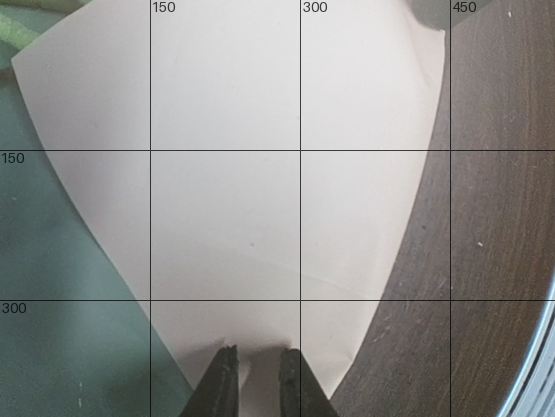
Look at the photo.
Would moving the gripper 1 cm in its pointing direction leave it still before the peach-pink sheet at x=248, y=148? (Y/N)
Y
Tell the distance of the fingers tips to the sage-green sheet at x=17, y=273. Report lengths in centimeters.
~8.3 cm
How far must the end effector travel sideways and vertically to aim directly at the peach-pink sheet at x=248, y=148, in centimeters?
left 0.3 cm, then up 6.2 cm
